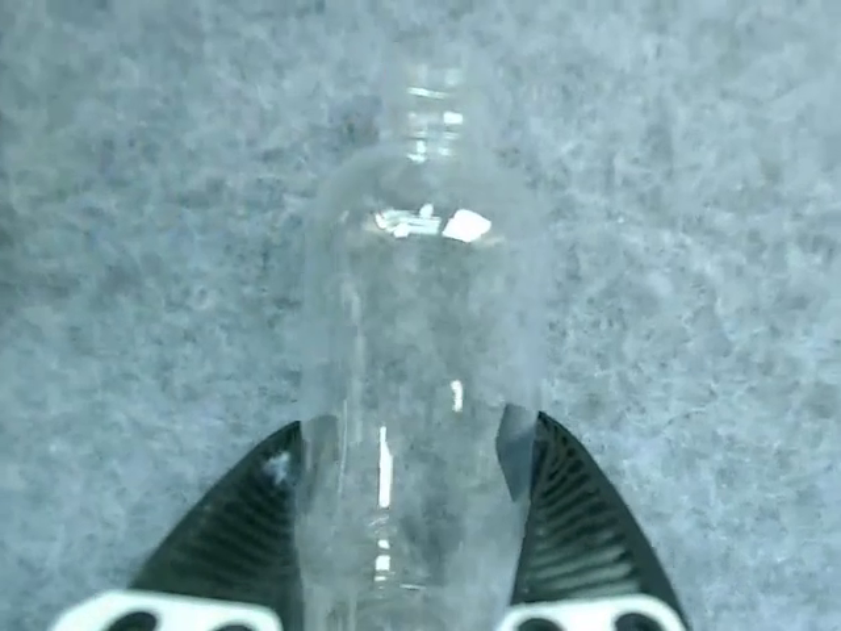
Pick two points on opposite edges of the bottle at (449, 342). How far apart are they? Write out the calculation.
Actual span ≈ 4.9 cm
Endpoints: (306, 339), (542, 344)
Span in pixels = √((542 − 306)² + (344 − 339)²) = 236 px
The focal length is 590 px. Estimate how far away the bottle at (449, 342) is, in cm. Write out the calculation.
Distance from the camera = focal length × actual span ÷ span in pixels = 590 × 4.9 ÷ 236 = 12.2 cm
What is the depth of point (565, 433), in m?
0.112
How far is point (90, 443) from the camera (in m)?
0.124
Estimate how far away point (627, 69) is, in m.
0.116
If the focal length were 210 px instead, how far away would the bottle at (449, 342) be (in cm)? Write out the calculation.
Distance from the camera = focal length × actual span ÷ span in pixels = 210 × 4.9 ÷ 236 = 4.4 cm
